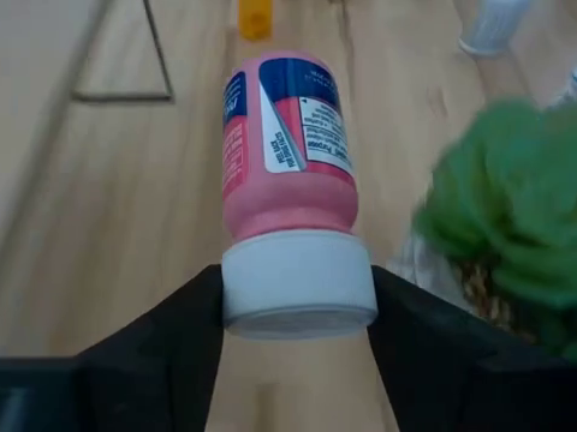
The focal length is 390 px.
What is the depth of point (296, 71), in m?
0.11
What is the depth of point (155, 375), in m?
0.06
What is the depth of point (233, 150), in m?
0.11
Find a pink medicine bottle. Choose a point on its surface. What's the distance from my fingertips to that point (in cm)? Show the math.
Where the fingertips would meet: at (299, 287), depth ≈ 11.0 cm
Pink medicine bottle: at (299, 294), depth ≈ 8.5 cm
Forward = object depth - fingertip depth = 8.5 - 11.0 = -2.5 cm
Right of the fingertips ≈ -0.2 cm
Down from the fingertips ≈ -0.3 cm
Straight-line distance = √(forward² + right² + down²) = √((-2.5)² + (-0.2)² + (-0.3)²) = 2.5 cm
